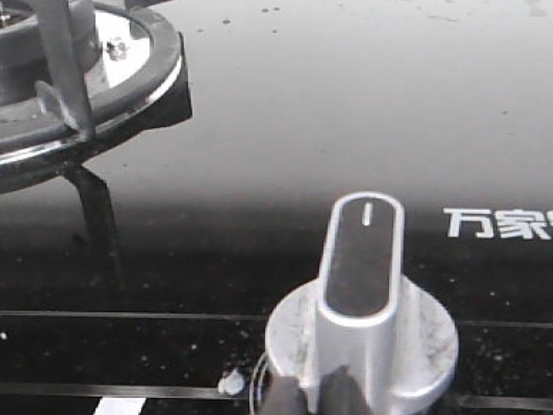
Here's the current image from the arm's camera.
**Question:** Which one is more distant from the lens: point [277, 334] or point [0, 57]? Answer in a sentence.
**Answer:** Of the two, point [277, 334] and point [0, 57], the farther is point [0, 57].

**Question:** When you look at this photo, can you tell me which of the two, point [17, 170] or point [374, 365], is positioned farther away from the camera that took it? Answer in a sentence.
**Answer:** In terms of distance to the camera, between point [17, 170] and point [374, 365] the larger belongs to point [17, 170].

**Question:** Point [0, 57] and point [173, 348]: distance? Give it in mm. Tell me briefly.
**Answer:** From point [0, 57] to point [173, 348] it is 168 millimeters.

